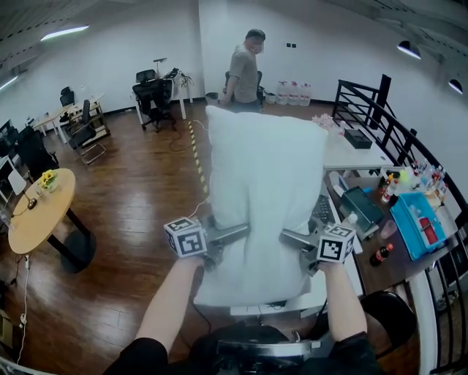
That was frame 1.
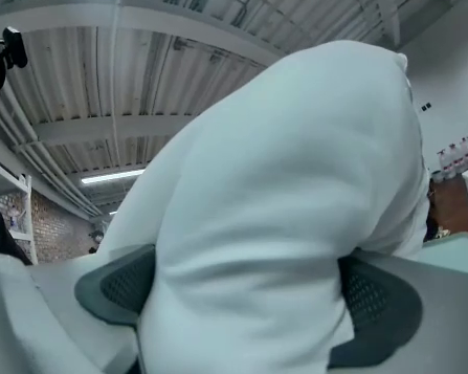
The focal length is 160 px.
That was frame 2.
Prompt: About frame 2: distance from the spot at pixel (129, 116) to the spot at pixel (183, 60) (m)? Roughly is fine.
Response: 1.2

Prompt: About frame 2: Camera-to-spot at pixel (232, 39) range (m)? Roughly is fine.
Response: 1.2

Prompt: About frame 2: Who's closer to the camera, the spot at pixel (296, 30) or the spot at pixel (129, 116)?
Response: spot at pixel (296, 30)

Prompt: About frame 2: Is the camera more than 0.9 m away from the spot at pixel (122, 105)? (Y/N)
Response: Y.

